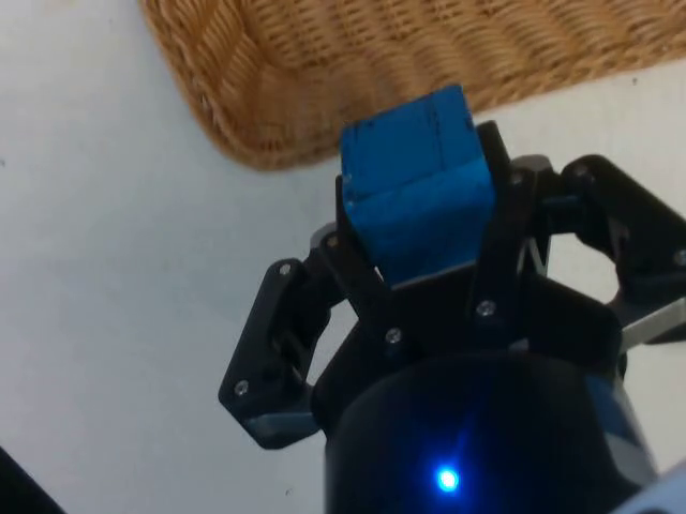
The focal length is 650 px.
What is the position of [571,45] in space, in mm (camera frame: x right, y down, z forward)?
(110, -109, 320)

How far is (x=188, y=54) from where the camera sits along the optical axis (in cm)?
30.4

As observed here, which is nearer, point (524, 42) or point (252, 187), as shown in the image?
point (524, 42)

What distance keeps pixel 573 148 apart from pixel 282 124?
0.189 m

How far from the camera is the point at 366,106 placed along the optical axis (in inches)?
13.28

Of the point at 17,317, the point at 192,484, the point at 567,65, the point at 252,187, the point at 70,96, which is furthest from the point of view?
the point at 192,484

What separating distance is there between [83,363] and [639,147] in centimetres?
44.3

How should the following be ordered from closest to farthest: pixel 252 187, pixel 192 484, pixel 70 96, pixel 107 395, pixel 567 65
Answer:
1. pixel 567 65
2. pixel 70 96
3. pixel 252 187
4. pixel 107 395
5. pixel 192 484

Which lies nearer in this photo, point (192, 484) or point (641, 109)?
point (641, 109)

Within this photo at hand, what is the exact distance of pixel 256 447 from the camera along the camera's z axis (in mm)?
615

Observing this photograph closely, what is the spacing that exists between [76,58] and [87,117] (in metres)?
0.036

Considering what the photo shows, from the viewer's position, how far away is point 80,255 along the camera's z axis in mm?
462

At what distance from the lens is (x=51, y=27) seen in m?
0.360

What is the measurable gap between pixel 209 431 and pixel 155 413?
0.051 metres

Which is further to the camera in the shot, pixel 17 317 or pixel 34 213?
pixel 17 317

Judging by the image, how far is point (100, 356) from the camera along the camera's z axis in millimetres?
528

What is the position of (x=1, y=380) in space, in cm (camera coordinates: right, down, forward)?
(-28.4, 9.3, 54.5)

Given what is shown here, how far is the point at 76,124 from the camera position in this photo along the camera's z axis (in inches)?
15.63

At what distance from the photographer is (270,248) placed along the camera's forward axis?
460 millimetres

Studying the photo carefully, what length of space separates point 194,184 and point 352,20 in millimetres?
150

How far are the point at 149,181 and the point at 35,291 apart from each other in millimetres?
138

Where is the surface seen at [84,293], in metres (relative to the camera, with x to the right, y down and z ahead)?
(-0.193, 0.019, 0.485)

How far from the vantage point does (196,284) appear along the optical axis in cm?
48.1
